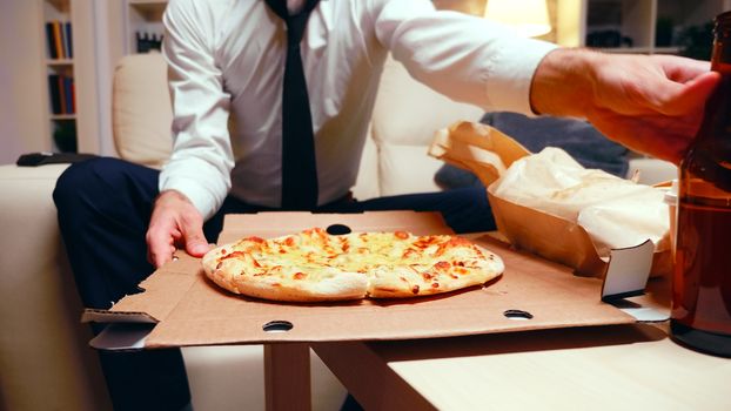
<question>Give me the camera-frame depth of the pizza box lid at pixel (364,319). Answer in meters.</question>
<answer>0.68 m.</answer>
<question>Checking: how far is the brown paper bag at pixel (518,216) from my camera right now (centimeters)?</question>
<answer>90 cm.</answer>
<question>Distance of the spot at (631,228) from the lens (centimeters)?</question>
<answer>80 cm.</answer>
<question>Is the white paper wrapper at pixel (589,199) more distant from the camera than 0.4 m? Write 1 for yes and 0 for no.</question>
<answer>1</answer>
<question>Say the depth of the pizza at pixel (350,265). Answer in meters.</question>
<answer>0.83 m.</answer>
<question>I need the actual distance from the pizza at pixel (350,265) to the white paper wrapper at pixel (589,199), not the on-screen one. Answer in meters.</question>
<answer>0.23 m.</answer>
